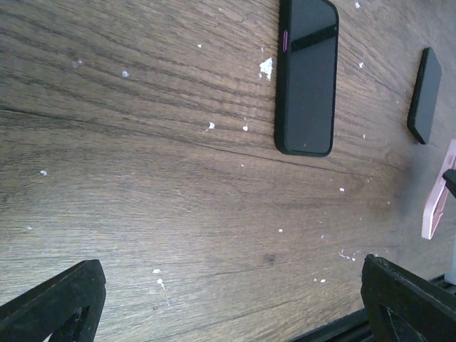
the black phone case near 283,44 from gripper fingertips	0.21 metres
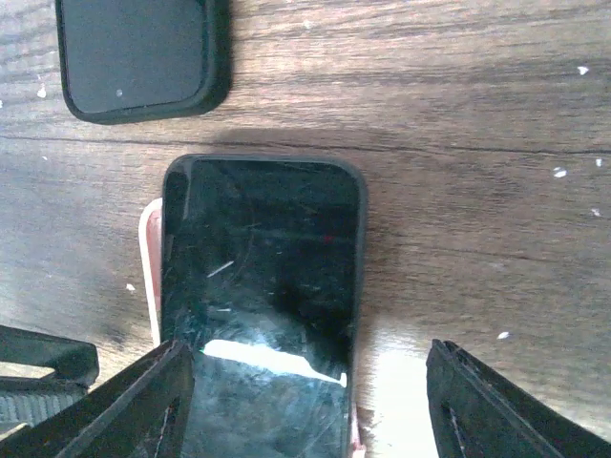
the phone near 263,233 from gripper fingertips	0.04 metres
